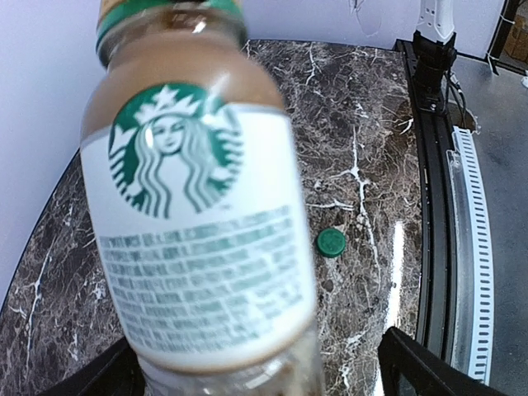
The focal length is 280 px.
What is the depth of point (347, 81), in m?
0.553
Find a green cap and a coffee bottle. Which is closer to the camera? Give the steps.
Green cap: pixel (331, 239), depth ≈ 37.0 cm
Coffee bottle: pixel (193, 183), depth ≈ 5.4 cm
Comparison: 5.4 < 37.0
Closer to the camera: coffee bottle
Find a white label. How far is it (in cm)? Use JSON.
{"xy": [208, 259], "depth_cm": 6.2}
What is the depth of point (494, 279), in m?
0.301
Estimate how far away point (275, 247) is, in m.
0.061
